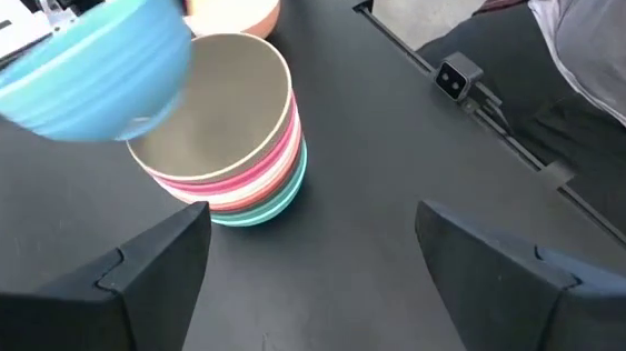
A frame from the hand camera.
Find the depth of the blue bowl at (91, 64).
19.7 cm
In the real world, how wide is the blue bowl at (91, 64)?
11.6 cm
